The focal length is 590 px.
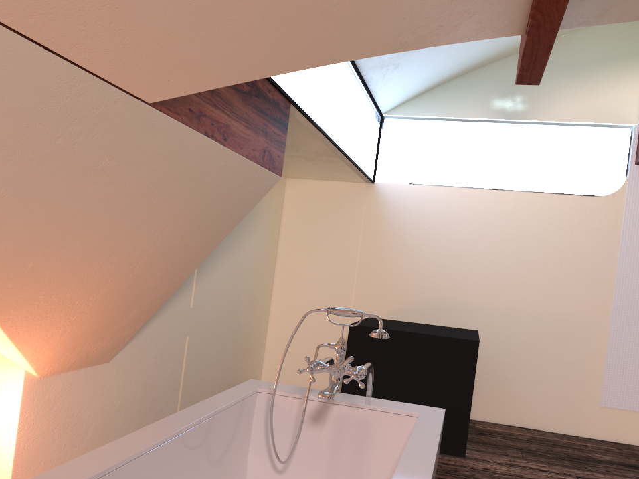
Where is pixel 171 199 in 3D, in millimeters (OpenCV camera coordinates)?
(-543, -145, 2193)

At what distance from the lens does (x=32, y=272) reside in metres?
1.88

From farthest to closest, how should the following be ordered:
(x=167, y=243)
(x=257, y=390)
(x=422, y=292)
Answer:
(x=422, y=292), (x=167, y=243), (x=257, y=390)

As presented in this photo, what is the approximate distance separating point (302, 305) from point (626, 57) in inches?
133

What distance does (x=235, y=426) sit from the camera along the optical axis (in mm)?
2089

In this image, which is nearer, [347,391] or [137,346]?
[137,346]

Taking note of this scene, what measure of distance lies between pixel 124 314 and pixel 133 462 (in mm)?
1326

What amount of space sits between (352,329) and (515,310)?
62.9 inches

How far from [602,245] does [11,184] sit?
4.41 meters

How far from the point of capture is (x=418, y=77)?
15.7 ft

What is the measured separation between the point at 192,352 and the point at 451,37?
270 centimetres

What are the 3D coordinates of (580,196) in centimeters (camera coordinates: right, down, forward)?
(211, -35, 477)

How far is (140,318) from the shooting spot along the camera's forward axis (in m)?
2.86

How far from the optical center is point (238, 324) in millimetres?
4659

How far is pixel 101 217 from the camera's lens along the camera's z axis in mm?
1929

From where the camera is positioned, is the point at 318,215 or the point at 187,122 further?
the point at 318,215

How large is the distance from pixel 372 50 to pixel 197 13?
0.70 metres

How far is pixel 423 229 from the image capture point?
506 cm

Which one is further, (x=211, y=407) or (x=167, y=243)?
(x=167, y=243)

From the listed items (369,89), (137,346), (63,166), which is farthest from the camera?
(369,89)

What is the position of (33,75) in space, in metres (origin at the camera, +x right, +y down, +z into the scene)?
(-0.62, -0.36, 1.32)

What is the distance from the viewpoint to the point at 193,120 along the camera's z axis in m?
1.95

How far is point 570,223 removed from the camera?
4.77 m
